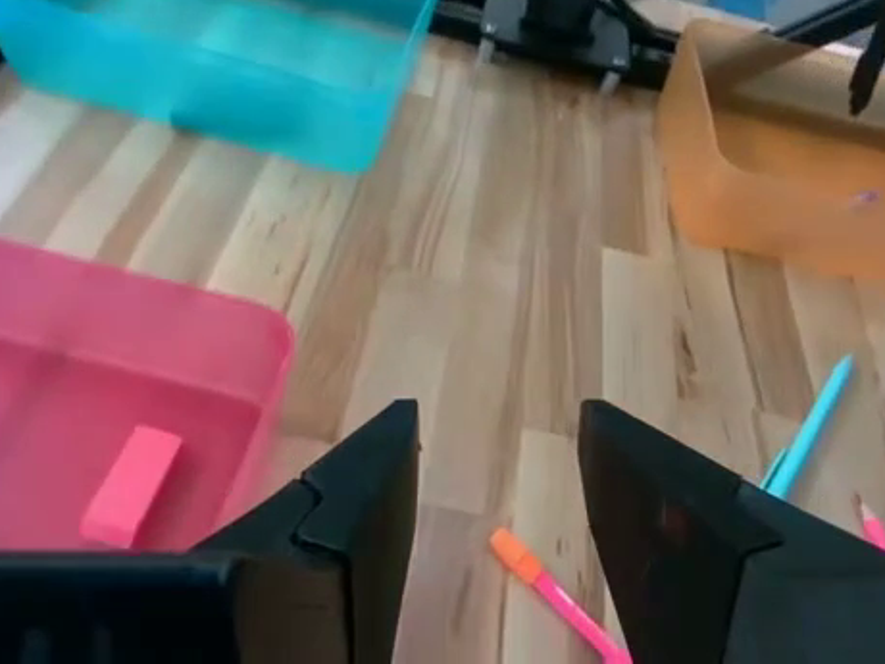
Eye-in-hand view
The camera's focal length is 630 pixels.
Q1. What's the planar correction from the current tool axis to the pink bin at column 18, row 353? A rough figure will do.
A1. Left 8 inches, down 2 inches.

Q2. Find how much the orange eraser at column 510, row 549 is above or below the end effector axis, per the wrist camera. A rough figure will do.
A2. Down 5 inches.

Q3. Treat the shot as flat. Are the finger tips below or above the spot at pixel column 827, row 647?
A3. Above.

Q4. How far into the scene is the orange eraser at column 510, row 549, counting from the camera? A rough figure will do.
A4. 11 inches.

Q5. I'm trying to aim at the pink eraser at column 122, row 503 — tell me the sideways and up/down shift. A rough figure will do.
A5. Left 6 inches, down 4 inches.

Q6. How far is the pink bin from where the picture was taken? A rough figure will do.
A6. 11 inches.

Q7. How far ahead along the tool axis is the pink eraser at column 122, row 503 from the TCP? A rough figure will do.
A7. 5 inches.

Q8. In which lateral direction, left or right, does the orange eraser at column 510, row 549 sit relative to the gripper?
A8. Right.

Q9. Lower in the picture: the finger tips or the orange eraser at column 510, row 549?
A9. The orange eraser at column 510, row 549.

